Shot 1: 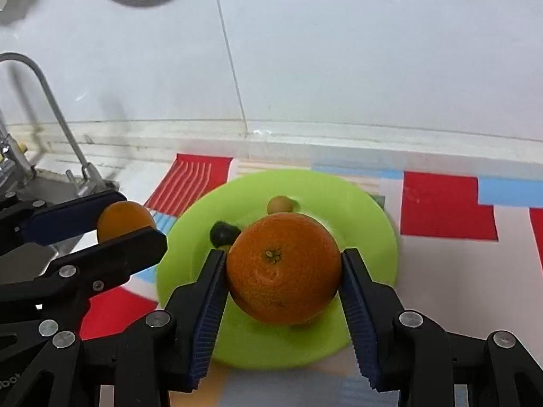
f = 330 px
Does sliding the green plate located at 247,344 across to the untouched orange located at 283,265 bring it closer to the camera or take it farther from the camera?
closer

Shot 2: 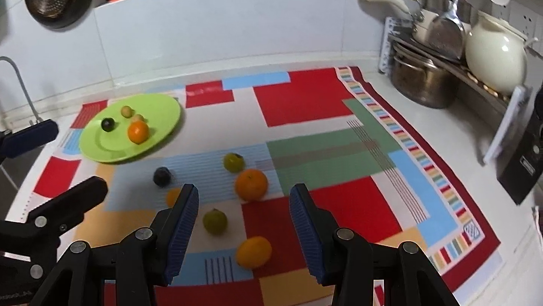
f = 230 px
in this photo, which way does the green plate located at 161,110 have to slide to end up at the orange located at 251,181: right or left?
right

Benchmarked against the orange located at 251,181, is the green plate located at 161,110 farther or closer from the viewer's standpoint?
farther

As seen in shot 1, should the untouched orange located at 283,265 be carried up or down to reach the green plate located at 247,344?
down

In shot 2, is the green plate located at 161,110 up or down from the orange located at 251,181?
up

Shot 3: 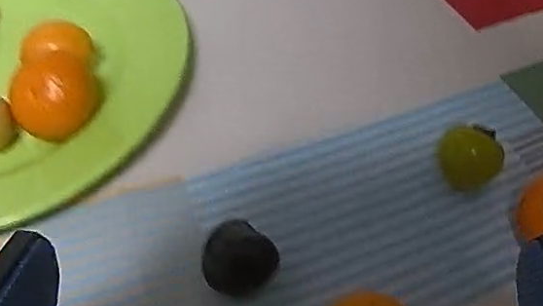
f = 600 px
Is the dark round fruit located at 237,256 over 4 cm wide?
nope

